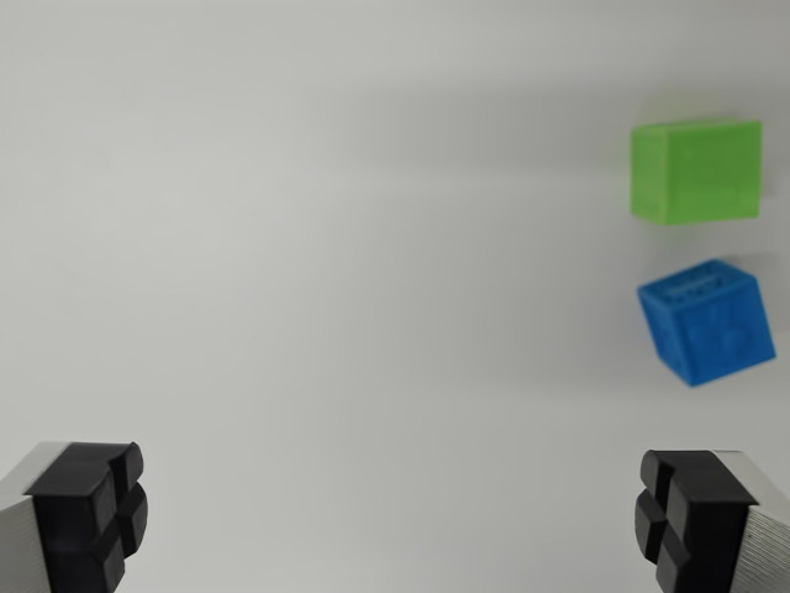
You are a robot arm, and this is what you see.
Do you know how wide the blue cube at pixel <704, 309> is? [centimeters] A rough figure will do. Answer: 7 centimetres
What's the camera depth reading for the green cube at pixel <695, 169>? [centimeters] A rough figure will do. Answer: 35 centimetres
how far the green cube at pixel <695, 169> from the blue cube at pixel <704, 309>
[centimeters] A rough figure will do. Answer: 8 centimetres
